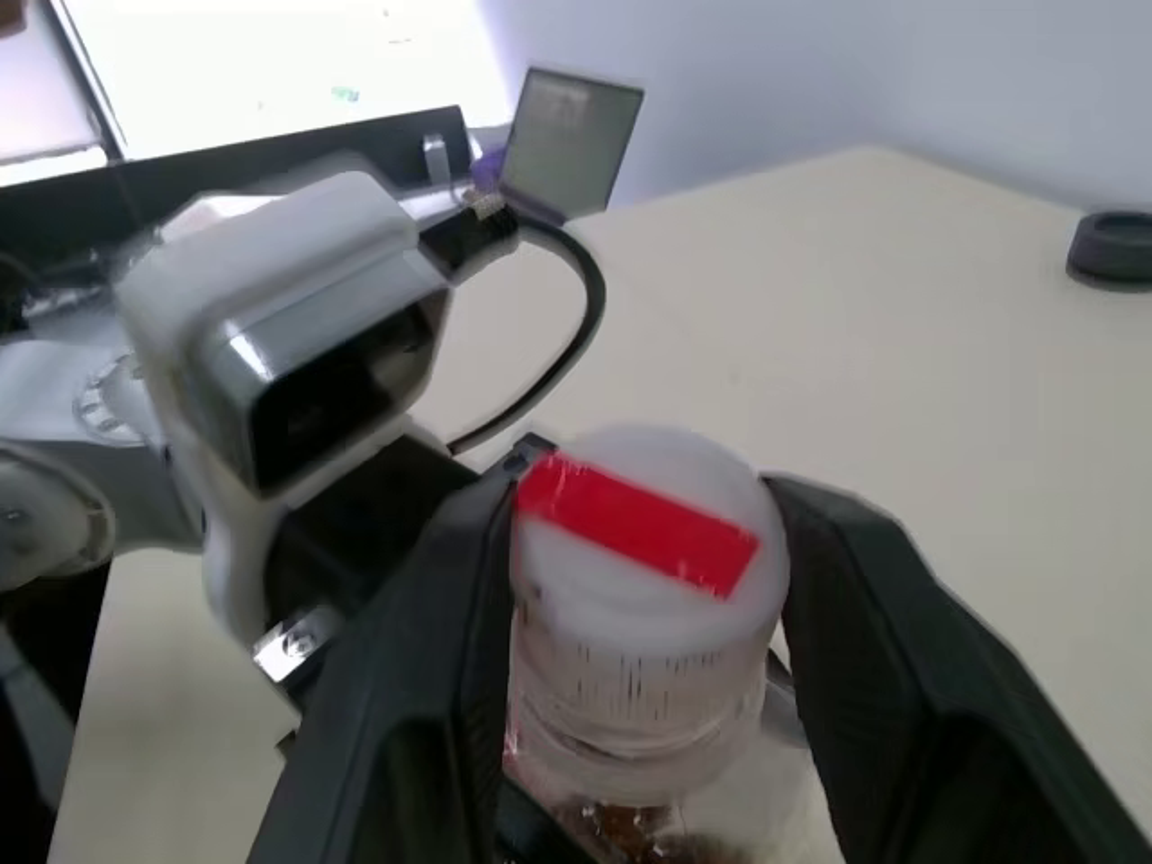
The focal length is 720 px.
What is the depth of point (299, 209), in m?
0.117
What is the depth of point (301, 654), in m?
0.124
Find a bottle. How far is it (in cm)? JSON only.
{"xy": [641, 738], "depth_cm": 9.3}
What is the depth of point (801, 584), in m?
0.085
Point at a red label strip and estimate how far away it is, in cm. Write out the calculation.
Location: (693, 548)
Opposite edges: (526, 476), (743, 568)
Size in the image = √((743 − 526)² + (568 − 476)²) = 236 px
Actual size ≈ 2.9 cm
Distance from the camera = focal length × actual size / size in the image = 720 × 2.9 / 236 = 8.8 cm
